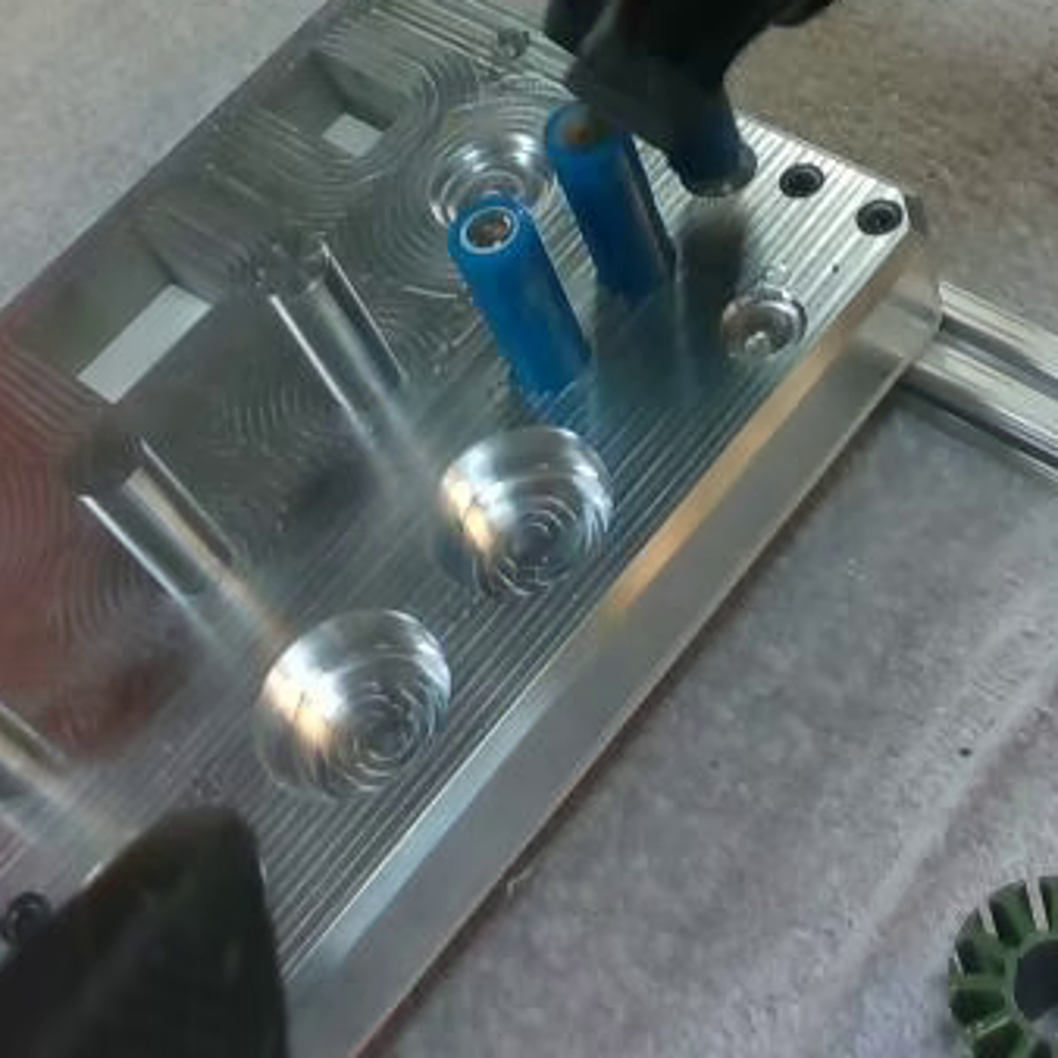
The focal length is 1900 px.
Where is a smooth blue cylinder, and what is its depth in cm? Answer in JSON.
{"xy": [499, 245], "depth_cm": 38.2}
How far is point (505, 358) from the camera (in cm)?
41.7
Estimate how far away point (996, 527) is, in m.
0.44
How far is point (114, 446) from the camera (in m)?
0.38
